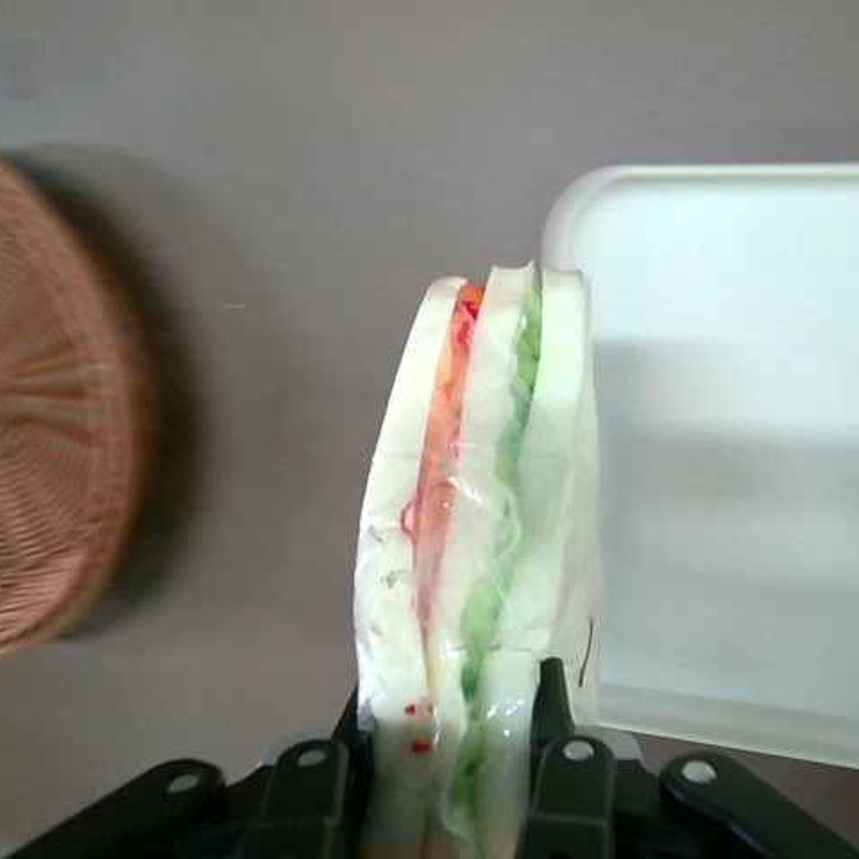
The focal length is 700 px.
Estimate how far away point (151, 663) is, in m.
0.426
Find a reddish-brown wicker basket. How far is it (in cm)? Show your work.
Pixel: (40, 439)
Edges: (38, 195), (38, 641)
Size in the image = 641 - 195 = 446 px
Actual size: about 22.6 cm
Depth = focal length * actual size / size in the image = 700 * 22.6 / 446 = 35.5 cm
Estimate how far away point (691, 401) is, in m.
0.312
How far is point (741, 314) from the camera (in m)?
0.301
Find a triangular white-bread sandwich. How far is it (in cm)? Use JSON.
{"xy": [493, 527], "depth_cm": 13.8}
